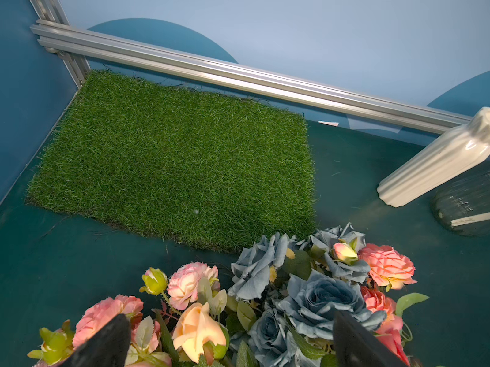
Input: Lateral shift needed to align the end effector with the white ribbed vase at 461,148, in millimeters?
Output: That's 312 millimeters right.
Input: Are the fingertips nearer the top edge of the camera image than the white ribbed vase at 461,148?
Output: No.
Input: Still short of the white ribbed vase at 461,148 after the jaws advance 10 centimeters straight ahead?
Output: Yes.
